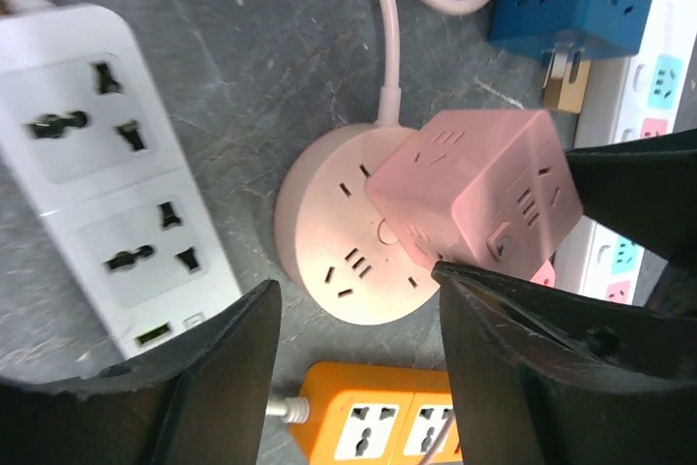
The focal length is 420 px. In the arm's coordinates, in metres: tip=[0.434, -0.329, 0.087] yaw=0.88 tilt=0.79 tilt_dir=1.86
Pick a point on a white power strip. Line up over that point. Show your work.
White power strip: pixel (47, 67)
Going straight down, the gripper lands at: (307, 253)
Gap right in the picture ~ -0.084 m
Gap up in the picture ~ 0.073 m
Picture right, in the arm's axes = (cos(yaw), sin(yaw)) = (cos(0.88), sin(0.88)) = (0.637, 0.771)
Picture up, in the arm's axes = (-sin(yaw), cos(yaw)) = (-0.771, 0.637)
Move = gap right * picture right + gap up * picture up = -0.084 * (0.637, 0.771) + 0.073 * (-0.771, 0.637) = (-0.110, -0.018) m
Target = tip + move = (0.434, -0.329) + (-0.110, -0.018) = (0.324, -0.347) m
Length of the move = sqrt((-0.110)**2 + (-0.018)**2) = 0.111 m
Lined up already (within 0.02 m)? 0.111 >= 0.02, so no
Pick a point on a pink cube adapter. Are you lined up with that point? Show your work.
Pink cube adapter: pixel (472, 191)
Going straight down, the gripper lands at: (307, 253)
Gap right in the picture ~ 0.039 m
Gap up in the picture ~ 0.032 m
Picture right, in the arm's axes = (cos(yaw), sin(yaw)) = (cos(0.88), sin(0.88)) = (0.637, 0.771)
Picture up, in the arm's axes = (-sin(yaw), cos(yaw)) = (-0.771, 0.637)
Move = gap right * picture right + gap up * picture up = 0.039 * (0.637, 0.771) + 0.032 * (-0.771, 0.637) = (0.000, 0.050) m
Target = tip + move = (0.434, -0.329) + (0.000, 0.050) = (0.434, -0.279) m
Length of the move = sqrt(0.000**2 + 0.050**2) = 0.050 m
Lined up (within 0.02 m)? 0.050 >= 0.02, so no
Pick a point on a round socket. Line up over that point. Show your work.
Round socket: pixel (344, 257)
Going straight down, the gripper lands at: (307, 253)
Gap right in the picture ~ 0.018 m
Gap up in the picture ~ -0.005 m
Picture right, in the arm's axes = (cos(yaw), sin(yaw)) = (cos(0.88), sin(0.88)) = (0.637, 0.771)
Picture up, in the arm's axes = (-sin(yaw), cos(yaw)) = (-0.771, 0.637)
Move = gap right * picture right + gap up * picture up = 0.018 * (0.637, 0.771) + (-0.005) * (-0.771, 0.637) = (0.015, 0.011) m
Target = tip + move = (0.434, -0.329) + (0.015, 0.011) = (0.449, -0.318) m
Length of the move = sqrt(0.015**2 + 0.011**2) = 0.019 m
Lined up already (within 0.02 m)? 0.019 < 0.02, so yes
